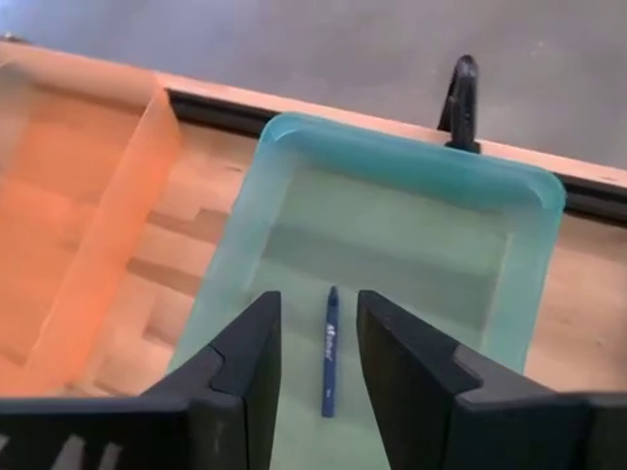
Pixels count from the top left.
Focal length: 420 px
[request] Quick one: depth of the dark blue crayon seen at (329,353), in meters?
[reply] about 0.297m
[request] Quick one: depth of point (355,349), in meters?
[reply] about 0.301m
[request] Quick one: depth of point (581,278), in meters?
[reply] about 0.298m
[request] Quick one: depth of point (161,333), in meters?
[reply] about 0.322m
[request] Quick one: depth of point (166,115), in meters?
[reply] about 0.332m
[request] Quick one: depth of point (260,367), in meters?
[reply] about 0.067m
